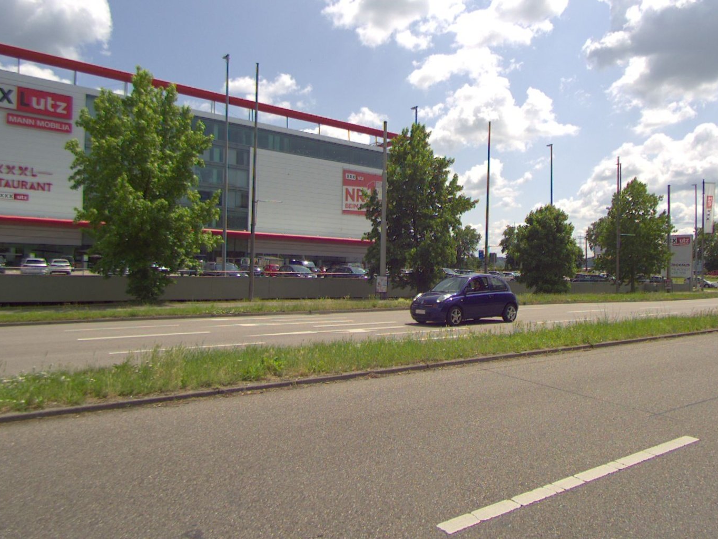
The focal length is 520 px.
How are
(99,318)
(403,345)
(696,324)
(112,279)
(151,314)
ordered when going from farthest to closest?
(112,279)
(151,314)
(99,318)
(696,324)
(403,345)

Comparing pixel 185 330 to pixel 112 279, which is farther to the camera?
pixel 112 279

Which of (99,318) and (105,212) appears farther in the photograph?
(105,212)

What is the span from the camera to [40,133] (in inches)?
2794

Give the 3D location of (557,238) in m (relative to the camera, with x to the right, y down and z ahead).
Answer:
(15.31, -2.30, 39.32)

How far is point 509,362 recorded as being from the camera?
7.62m

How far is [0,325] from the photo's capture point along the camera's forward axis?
14257mm

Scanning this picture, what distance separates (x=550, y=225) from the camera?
1506 inches

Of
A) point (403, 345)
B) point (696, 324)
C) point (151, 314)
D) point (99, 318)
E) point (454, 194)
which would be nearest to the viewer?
point (403, 345)

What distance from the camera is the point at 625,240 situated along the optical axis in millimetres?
45610

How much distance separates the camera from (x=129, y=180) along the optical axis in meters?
23.7

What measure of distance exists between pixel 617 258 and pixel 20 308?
4484cm

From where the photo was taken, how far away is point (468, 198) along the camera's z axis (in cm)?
3060

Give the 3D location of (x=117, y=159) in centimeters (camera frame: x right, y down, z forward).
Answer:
(-1019, -450, 2236)

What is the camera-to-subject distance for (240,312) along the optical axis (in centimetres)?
1920

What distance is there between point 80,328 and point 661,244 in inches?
1789

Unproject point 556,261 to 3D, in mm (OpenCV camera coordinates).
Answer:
(15099, -601, 38902)

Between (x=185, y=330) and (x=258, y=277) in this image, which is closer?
(x=185, y=330)

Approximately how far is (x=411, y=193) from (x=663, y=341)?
69.9 ft

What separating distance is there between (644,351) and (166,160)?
22.0 meters

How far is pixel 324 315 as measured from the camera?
17851 mm

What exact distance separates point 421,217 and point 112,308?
18267 mm

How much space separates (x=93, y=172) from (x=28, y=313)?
977cm
